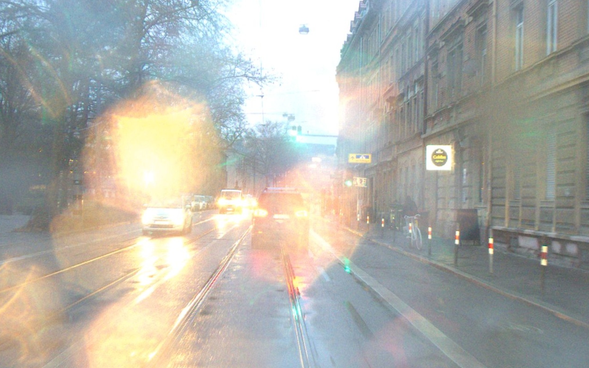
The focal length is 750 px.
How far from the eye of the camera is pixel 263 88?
145ft

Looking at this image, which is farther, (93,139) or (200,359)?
(93,139)

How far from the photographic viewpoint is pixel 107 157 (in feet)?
220

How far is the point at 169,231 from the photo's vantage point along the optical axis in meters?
28.7

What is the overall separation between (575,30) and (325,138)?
2778 centimetres

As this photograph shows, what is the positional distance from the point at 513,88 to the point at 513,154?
1879 millimetres

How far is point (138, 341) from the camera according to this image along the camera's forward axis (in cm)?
791

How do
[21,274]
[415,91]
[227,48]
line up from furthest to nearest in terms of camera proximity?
[415,91]
[227,48]
[21,274]

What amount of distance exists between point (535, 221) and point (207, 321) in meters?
13.3

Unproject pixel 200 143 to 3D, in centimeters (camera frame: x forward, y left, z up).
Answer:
(5314, 665, 273)

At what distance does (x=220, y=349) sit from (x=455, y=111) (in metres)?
23.6

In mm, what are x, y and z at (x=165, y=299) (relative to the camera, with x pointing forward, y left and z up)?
(10933, 1882, -1609)

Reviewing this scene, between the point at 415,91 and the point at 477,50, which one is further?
the point at 415,91

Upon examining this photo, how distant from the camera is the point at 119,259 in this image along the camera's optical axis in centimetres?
1756

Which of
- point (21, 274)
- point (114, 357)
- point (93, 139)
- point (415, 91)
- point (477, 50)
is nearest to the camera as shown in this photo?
point (114, 357)

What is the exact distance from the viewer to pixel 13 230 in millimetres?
26463

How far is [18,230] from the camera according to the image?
26315 millimetres

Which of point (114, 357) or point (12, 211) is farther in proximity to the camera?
point (12, 211)

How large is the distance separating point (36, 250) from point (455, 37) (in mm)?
17687

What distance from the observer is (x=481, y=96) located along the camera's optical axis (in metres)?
26.3

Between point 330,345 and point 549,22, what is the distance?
1480 cm

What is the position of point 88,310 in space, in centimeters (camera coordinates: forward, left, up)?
(988, 271, -159)

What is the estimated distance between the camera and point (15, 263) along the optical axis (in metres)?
15.9
